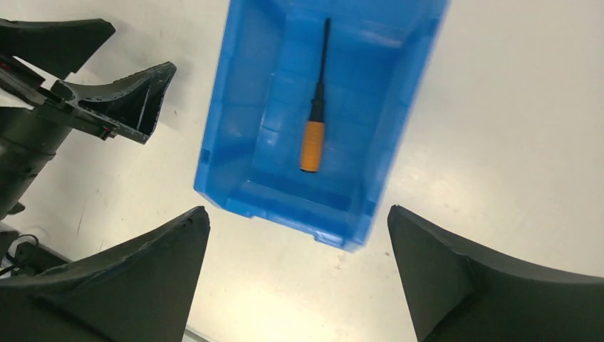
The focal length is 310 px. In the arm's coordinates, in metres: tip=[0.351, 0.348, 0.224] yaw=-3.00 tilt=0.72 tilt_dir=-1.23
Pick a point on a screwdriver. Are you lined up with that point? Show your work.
Screwdriver: at (311, 153)
Where the gripper would land if lowered vertically: (332, 159)
Offset right in the image ~ -0.020 m
Offset up in the image ~ 0.009 m
Image right, in the arm's axes = (cos(yaw), sin(yaw)) = (cos(-3.00), sin(-3.00)) = (-0.990, -0.141)
Image up, in the arm's axes = (-sin(yaw), cos(yaw)) = (0.141, -0.990)
Move = offset right * image right + offset up * image up = -0.020 * (-0.990, -0.141) + 0.009 * (0.141, -0.990) = (0.021, -0.006) m
New position = tip + move = (0.351, 0.348) + (0.021, -0.006) = (0.372, 0.342) m
Distance to move = sqrt(0.021**2 + (-0.006)**2) = 0.022 m
Lined up (within 0.02 m)? 0.022 >= 0.02, so no
